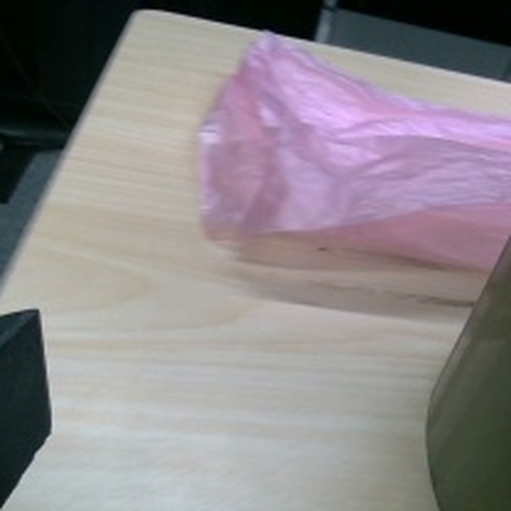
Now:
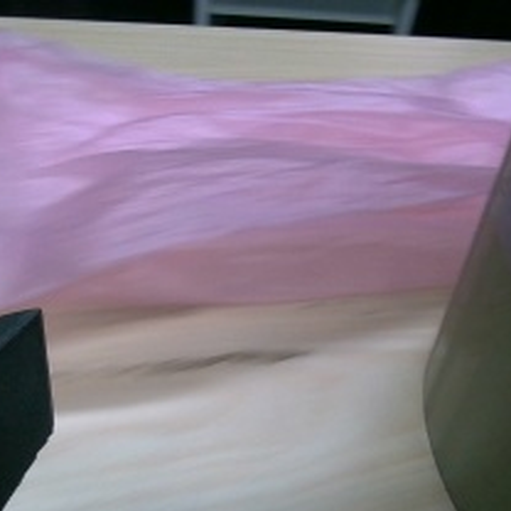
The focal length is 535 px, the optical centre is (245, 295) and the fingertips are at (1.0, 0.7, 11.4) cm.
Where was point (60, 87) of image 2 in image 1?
[314, 84]
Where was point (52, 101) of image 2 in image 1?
[308, 95]
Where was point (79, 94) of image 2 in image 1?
[327, 93]
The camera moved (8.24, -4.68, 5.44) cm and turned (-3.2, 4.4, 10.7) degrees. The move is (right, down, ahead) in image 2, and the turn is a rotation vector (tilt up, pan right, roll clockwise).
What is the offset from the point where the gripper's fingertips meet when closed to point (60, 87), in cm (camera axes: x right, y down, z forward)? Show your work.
Match in image 1: (314, 84)
Lens distortion: small
Without the rotation = (314, 84) rotated by (3.2, -4.4, -10.7) degrees = (230, 44)
Shift in x = 230 - 60 = 170 px
Pixels from centre = 230 - 245 = -15 px
Depth = (focal length * move right - pixels from centre * move ahead) / shift = (535 * 8.24 - (-15) * 5.44) / 170 = (4408.4 - (-81.6)) / 170 = 4490 / 170 = 26.4 cm
Right of the camera = (x - centre x) * depth / focal length = (60 - 245) * 26.4 / 535 = -9.1 cm
Down from the camera = (y - centre y) * depth / focal length = (87 - 295) * 26.4 / 535 = -10.3 cm
From the fingertips = (right, down, depth) - fingertips = (-9.1, -10.3, 26.4) - (1.0, 0.7, 11.4) = (-10.1, -11.0, 15.0) cm
Between the fingers? no
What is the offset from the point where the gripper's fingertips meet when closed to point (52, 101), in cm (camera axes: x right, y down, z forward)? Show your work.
Match in image 1: (308, 95)
Lens distortion: small
Without the rotation = (308, 95) rotated by (3.2, -4.4, -10.7) degrees = (226, 56)
Shift in x = 226 - 52 = 174 px
Pixels from centre = 226 - 245 = -19 px
Depth = (focal length * move right - pixels from centre * move ahead) / shift = (535 * 8.24 - (-19) * 5.44) / 174 = (4408.4 - (-103.36)) / 174 = 4511.76 / 174 = 25.9 cm
Right of the camera = (x - centre x) * depth / focal length = (52 - 245) * 25.9 / 535 = -9.3 cm
Down from the camera = (y - centre y) * depth / focal length = (101 - 295) * 25.9 / 535 = -9.4 cm
From the fingertips = (right, down, depth) - fingertips = (-9.3, -9.4, 25.9) - (1.0, 0.7, 11.4) = (-10.3, -10.1, 14.5) cm
Between the fingers? no
